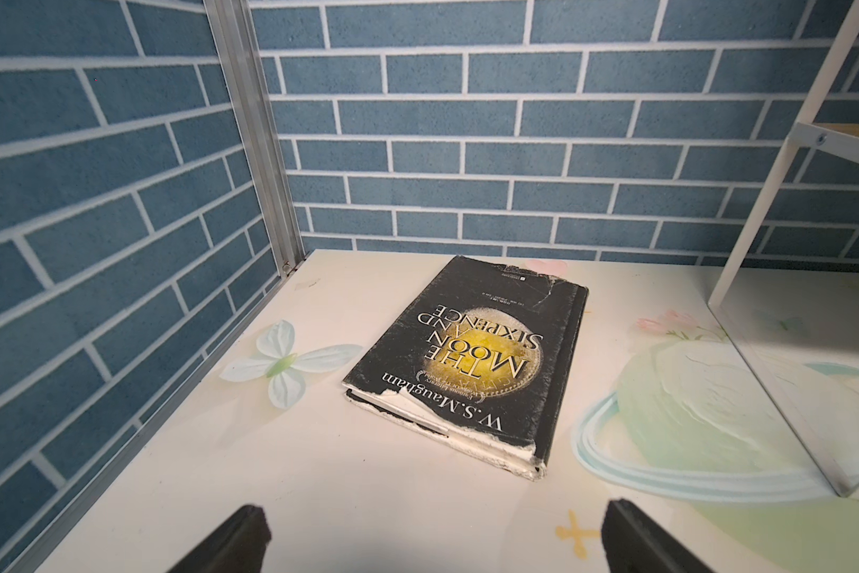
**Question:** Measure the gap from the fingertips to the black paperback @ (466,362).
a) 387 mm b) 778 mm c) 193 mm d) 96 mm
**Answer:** c

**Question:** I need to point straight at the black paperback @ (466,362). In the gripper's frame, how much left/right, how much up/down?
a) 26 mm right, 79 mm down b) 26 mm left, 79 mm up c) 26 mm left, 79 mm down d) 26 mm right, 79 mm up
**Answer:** a

